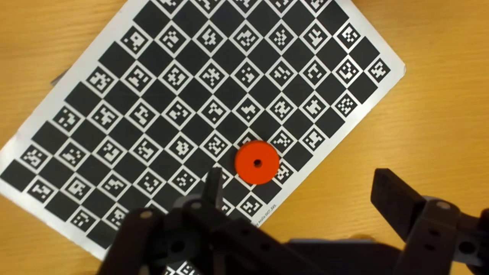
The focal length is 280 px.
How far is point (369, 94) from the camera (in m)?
0.24
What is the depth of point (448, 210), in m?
0.11
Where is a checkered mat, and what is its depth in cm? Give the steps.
Pixel: (122, 91)
Opposite edges: (104, 28), (283, 200)
Span in pixels = √((283 − 104)² + (200 − 28)²) = 248 px
Actual span ≈ 19.9 cm
Depth = focal length × actual span / span in pixels = 280 × 19.9 / 248 = 22.5 cm
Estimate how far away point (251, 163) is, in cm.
23.0
